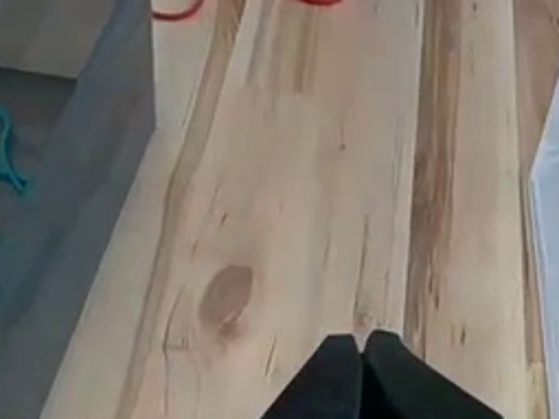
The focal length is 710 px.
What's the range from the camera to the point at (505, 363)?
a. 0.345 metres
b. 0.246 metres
b
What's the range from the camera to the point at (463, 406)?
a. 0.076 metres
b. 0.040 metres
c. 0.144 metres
a
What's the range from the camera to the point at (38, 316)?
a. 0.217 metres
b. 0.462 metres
a
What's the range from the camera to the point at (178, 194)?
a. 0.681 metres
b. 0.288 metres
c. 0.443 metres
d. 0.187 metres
b
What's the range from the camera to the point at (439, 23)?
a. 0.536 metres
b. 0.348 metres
b
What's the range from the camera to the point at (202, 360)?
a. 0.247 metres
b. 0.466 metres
a
